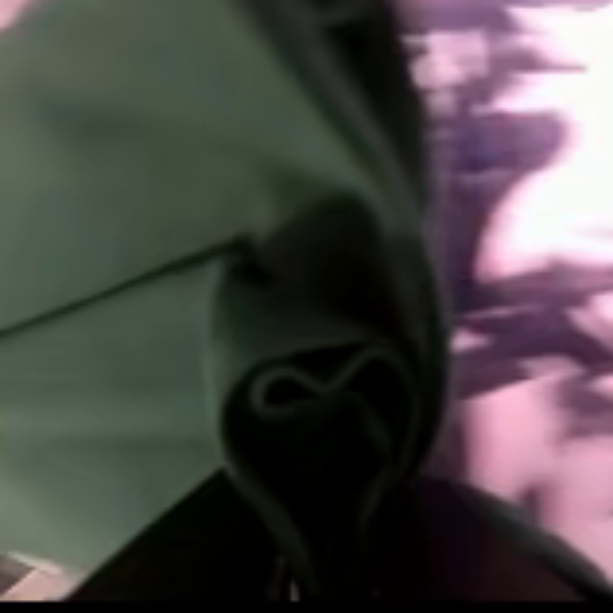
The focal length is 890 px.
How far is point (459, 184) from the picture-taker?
15.4cm

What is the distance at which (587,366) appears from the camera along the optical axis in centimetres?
15.8

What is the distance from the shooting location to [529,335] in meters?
0.162

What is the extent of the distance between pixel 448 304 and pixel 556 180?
3.8 cm

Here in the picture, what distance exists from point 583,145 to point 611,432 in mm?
56

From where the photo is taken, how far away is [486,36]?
136 millimetres

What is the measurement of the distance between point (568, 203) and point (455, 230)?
24 mm

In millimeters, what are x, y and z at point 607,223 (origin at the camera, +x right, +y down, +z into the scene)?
(47, -13, 140)

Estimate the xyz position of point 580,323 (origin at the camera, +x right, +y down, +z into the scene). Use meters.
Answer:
(0.047, 0.003, 0.154)

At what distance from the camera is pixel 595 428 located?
0.164m

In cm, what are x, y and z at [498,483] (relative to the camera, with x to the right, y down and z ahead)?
(4.1, 3.8, 19.0)

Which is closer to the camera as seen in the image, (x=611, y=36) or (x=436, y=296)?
(x=611, y=36)

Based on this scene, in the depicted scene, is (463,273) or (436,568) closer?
(436,568)

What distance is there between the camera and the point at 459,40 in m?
0.140

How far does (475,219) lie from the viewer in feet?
0.512

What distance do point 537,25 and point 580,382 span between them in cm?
6.5

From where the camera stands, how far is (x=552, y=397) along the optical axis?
16.7 centimetres

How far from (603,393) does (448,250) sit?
3.8cm

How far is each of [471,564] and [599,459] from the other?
0.071 metres

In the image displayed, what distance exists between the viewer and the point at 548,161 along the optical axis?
141 mm
